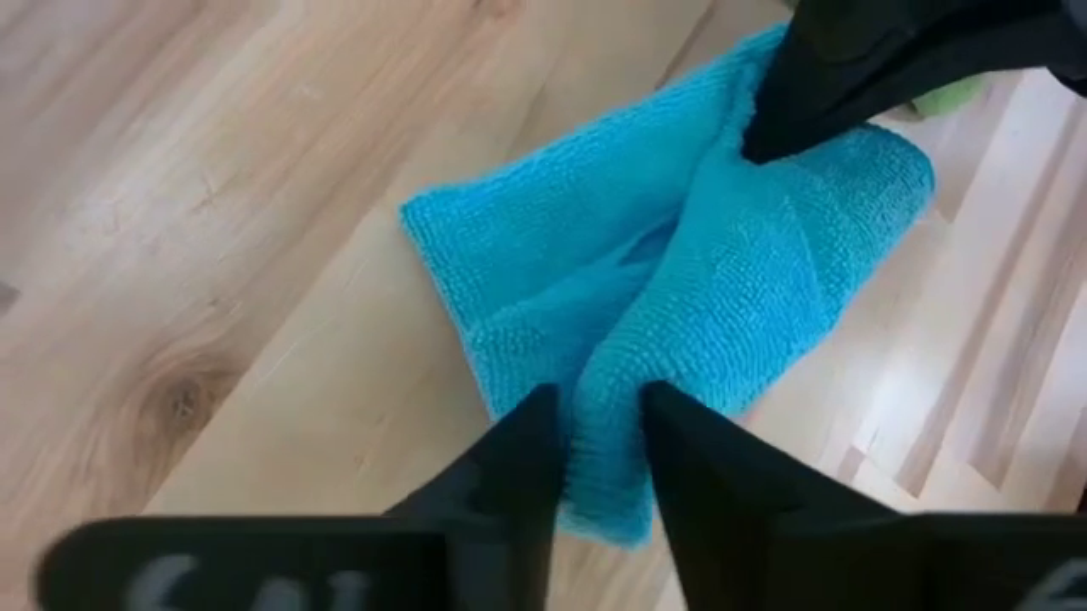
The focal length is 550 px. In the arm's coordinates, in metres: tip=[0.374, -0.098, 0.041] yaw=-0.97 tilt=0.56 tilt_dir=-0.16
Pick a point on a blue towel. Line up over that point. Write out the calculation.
Blue towel: at (642, 260)
Spot straight below the gripper: (599, 407)
Error right in the image: about 0.025 m
Error up in the image: about 0.034 m
Image right, in the arm's axes = (cos(yaw), sin(yaw)) = (cos(-0.97), sin(-0.97)) = (0.565, -0.825)
Image up, in the arm's axes = (-sin(yaw), cos(yaw)) = (0.825, 0.565)
Move = error right * image right + error up * image up = 0.025 * (0.565, -0.825) + 0.034 * (0.825, 0.565) = (0.042, -0.001) m
Goal = tip + move = (0.374, -0.098) + (0.042, -0.001) = (0.416, -0.099) m
Length of the move = sqrt(0.042^2 + (-0.001)^2) = 0.042 m
Lined up to begin with (within 0.02 m)? 0.042 >= 0.02, so no
